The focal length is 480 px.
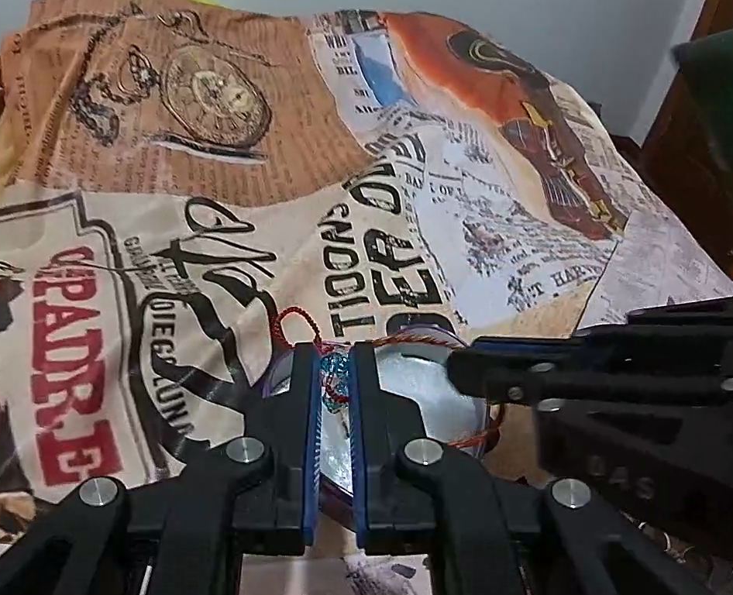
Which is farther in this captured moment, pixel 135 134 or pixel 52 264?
pixel 135 134

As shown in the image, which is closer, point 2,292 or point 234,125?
point 2,292

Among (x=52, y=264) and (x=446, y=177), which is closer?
(x=52, y=264)

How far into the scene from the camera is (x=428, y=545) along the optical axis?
7.3cm

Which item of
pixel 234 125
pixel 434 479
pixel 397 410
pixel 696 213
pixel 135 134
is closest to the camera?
pixel 434 479

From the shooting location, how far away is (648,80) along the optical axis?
1716 millimetres

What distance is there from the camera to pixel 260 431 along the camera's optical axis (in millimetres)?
93

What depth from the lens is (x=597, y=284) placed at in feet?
0.892

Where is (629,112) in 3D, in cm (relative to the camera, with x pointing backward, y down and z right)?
(-184.1, -80.9, 123.6)

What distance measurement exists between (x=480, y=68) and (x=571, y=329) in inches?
18.45

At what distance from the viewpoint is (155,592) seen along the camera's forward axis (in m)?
0.050

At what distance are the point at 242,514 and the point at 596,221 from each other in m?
0.420

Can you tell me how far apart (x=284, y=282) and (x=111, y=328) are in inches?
3.70

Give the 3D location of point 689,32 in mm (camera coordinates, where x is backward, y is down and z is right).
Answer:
(-1461, -1072, 1427)

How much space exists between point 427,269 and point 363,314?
0.193 feet

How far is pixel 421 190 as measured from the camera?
1.165 feet

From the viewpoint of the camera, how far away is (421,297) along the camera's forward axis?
276mm

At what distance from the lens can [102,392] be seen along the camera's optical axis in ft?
0.609

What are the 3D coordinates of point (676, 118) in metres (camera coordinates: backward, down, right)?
(-1.659, -0.730, 1.379)

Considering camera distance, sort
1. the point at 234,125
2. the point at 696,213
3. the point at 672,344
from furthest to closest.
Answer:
1. the point at 696,213
2. the point at 234,125
3. the point at 672,344

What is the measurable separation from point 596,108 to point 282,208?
1487mm

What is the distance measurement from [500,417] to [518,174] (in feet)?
0.887

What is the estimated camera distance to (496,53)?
0.601 metres
